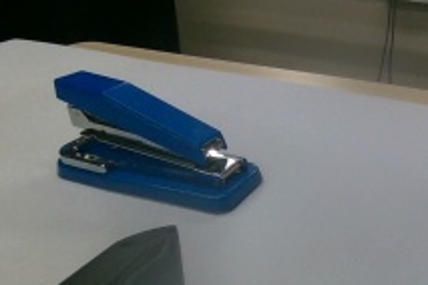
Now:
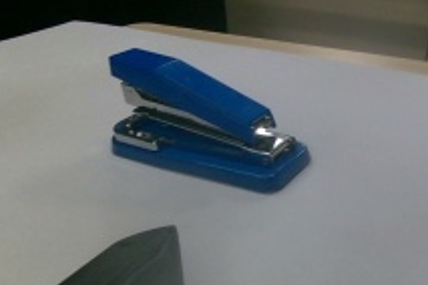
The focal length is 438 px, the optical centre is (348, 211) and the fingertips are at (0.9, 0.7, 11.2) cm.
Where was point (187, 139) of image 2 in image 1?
[137, 161]
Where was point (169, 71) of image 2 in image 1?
[117, 94]
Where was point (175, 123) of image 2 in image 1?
[124, 145]
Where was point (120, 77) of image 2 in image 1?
[66, 99]
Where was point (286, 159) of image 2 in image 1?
[237, 180]
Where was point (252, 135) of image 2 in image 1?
[203, 157]
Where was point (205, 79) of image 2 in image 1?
[154, 101]
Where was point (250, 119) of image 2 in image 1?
[201, 141]
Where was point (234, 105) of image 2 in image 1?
[184, 127]
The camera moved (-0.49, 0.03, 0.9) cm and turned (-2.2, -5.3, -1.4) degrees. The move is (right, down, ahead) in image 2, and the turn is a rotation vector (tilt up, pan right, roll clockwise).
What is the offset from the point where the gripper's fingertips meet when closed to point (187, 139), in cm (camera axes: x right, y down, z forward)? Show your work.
In image 1: (137, 161)
Lens distortion: small
Without the rotation = (137, 161) rotated by (2.2, 5.3, 1.4) degrees = (185, 142)
Shift in y = 142 - 139 = 3 px, too small to triangulate
Estimated depth ≈ 27.4 cm
Right of the camera = (x - centre x) · depth / focal length = (187 - 348) · 27.4 / 438 = -10.1 cm
Down from the camera = (y - centre y) · depth / focal length = (139 - 211) · 27.4 / 438 = -4.5 cm
Offset = (right, down, depth) - fingertips = (-10.1, -4.5, 27.4) - (0.9, 0.7, 11.2) = (-11.0, -5.2, 16.2) cm
Would the fingertips close on that exact spot? no
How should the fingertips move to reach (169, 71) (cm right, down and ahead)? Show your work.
In image 1: (117, 94)
Lens distortion: small
Without the rotation = (117, 94) rotated by (2.2, 5.3, 1.4) degrees = (167, 76)
Shift in y = 76 - 71 = 5 px, too small to triangulate
Estimated depth ≈ 26.5 cm
Right of the camera = (x - centre x) · depth / focal length = (169 - 348) · 26.5 / 438 = -10.8 cm
Down from the camera = (y - centre y) · depth / focal length = (71 - 211) · 26.5 / 438 = -8.5 cm
Offset = (right, down, depth) - fingertips = (-10.8, -8.5, 26.5) - (0.9, 0.7, 11.2) = (-11.7, -9.2, 15.3) cm
Would the fingertips close on that exact spot? no
